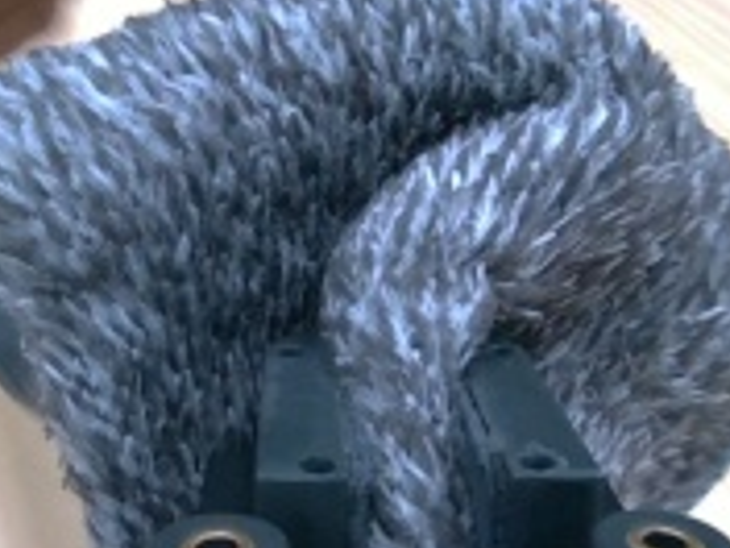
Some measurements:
Give the depth of the fuzzy grey cloth at <412, 193> relative to the camera. (in centimeters)
9.2 cm
Give the depth of pixel <275, 172> relative to the camera. (in centimeters)
8.7 cm
Give the depth of pixel <197, 429> relative to the camera. (in centimeters)
8.7 cm
Give the depth of pixel <105, 533> relative to the camera. (in centimeters)
8.7 cm
Give the depth of pixel <309, 89> relative to the camera. (in centimeters)
8.8 cm
Give the depth of pixel <300, 110> relative to the camera. (in centimeters)
8.8 cm
the depth at pixel <338, 151>? (in centimeters)
9.0 cm
Can you measure the fuzzy grey cloth at <412, 193> to pixel <300, 110>? (in centimeters)
1.4 cm
